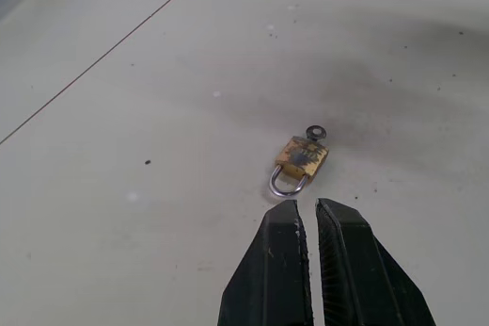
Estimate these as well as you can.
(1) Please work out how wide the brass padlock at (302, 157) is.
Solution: Approximately 2.4 centimetres.
